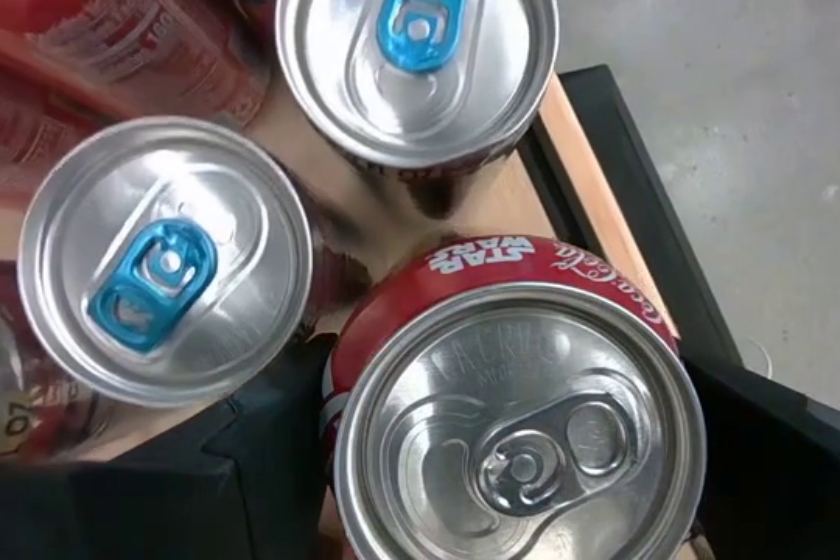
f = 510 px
fingertip plane to the red can seen at (147,56):
5.7 centimetres.
the red can seen at (147,56) offset from gripper (L/R):
Left: 10.0 centimetres.
pre-approach fingertip alignment for the silver lid seen at (164,263):
Left: 6.6 centimetres / up: 2.5 centimetres.
TCP correction for the Coca-Cola can seen at (36,413):
Left: 9.7 centimetres / down: 0.6 centimetres.
